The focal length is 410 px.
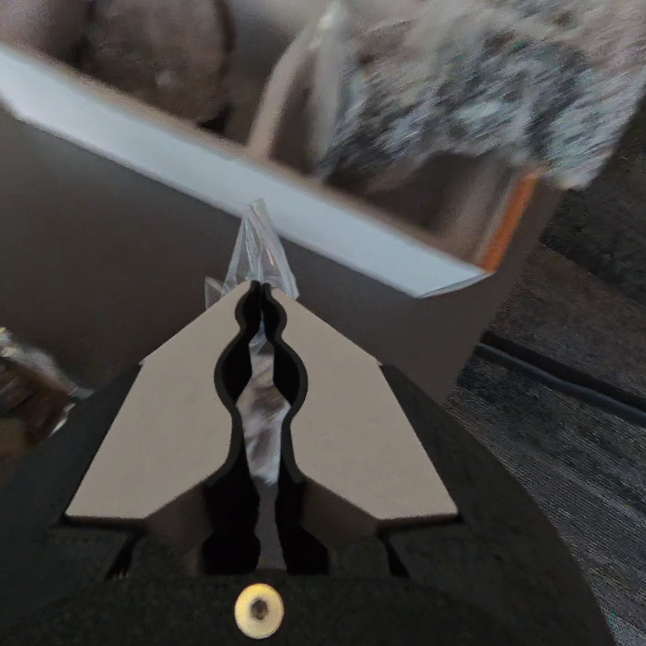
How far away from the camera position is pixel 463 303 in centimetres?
32.3

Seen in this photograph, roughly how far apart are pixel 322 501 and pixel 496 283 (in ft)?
0.97

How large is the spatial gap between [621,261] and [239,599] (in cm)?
143.2

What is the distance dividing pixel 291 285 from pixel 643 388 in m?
1.36

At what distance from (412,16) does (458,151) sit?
94 mm

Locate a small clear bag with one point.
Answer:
(256, 251)

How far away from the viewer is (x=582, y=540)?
1.15 metres

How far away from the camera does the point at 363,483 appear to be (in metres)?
0.07

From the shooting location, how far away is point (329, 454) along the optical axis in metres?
0.07

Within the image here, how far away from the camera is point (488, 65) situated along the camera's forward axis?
7.92 inches

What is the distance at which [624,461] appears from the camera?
3.878 feet

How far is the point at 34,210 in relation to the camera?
0.27 metres

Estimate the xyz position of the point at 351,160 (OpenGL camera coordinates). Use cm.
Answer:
(1.3, 8.8, -22.9)

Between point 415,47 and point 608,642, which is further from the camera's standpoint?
point 415,47

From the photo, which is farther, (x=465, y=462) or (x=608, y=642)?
(x=465, y=462)

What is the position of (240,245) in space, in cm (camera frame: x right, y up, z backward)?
(-3.3, 2.9, -15.1)

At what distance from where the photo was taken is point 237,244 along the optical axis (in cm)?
15.1
